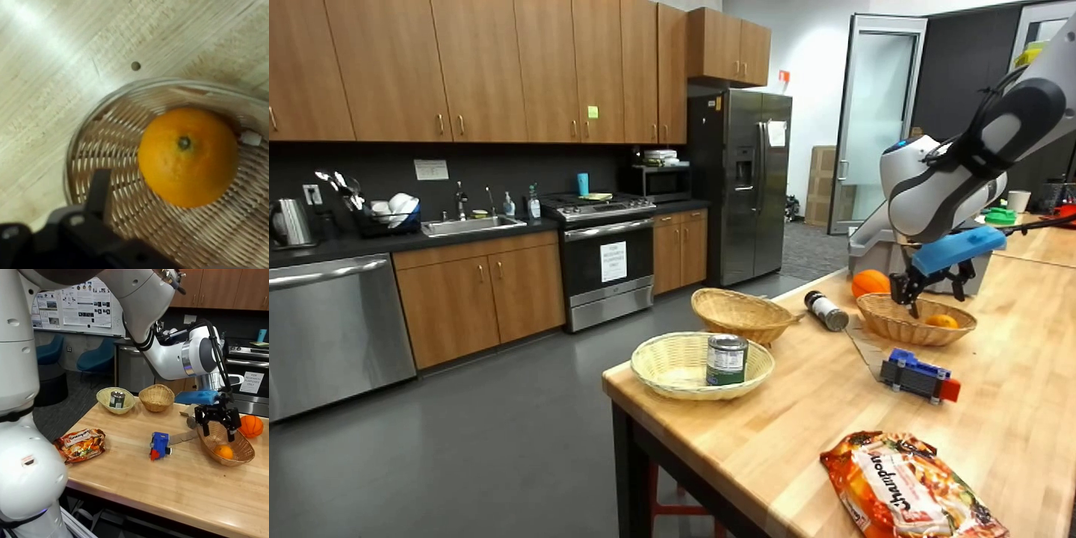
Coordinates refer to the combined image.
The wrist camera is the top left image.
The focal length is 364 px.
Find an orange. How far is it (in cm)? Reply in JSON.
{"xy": [188, 161], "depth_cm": 19.2}
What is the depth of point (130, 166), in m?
0.247
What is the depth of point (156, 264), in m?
0.087
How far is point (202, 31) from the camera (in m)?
0.218
